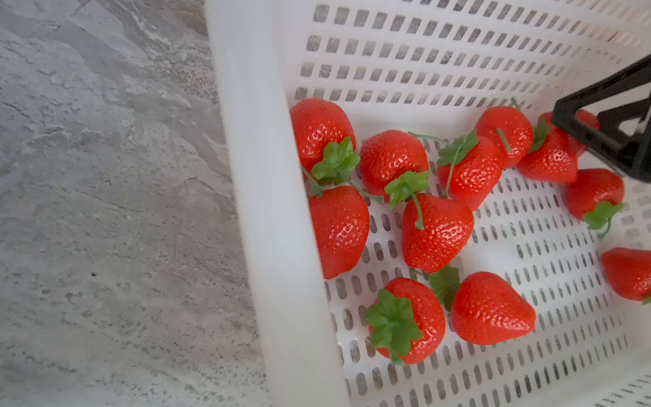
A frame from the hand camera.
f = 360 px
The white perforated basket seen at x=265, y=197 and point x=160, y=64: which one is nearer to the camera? the white perforated basket seen at x=265, y=197
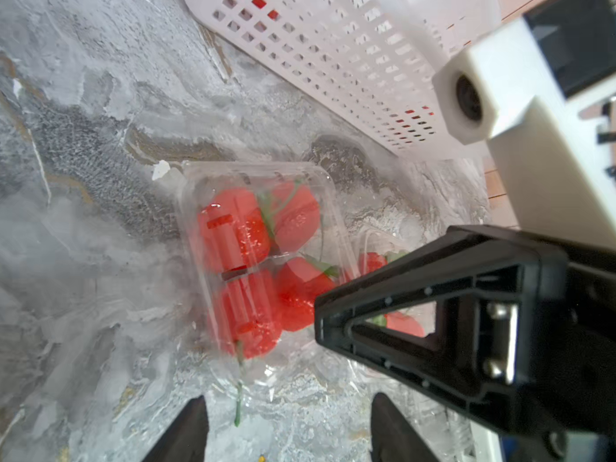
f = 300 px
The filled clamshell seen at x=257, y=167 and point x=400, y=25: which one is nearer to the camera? point x=400, y=25
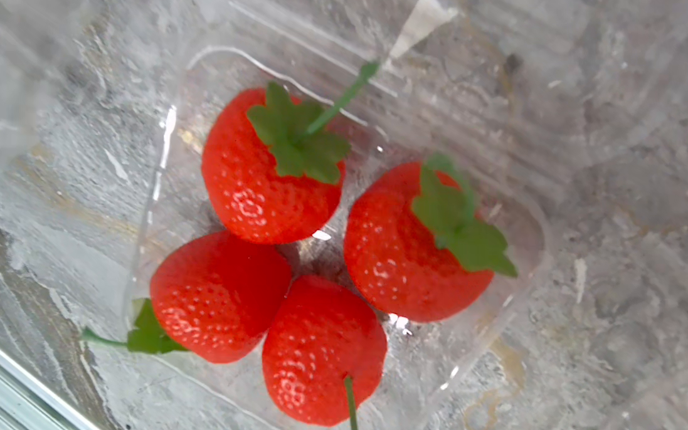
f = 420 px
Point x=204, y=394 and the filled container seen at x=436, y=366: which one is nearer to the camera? the filled container seen at x=436, y=366
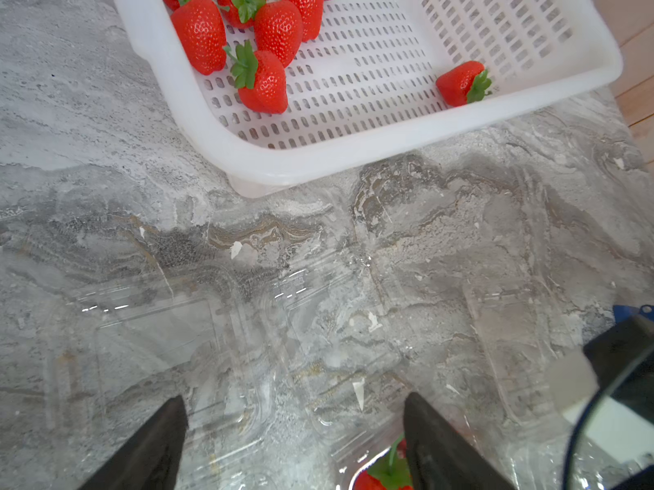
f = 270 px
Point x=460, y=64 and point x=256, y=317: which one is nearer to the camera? point x=256, y=317
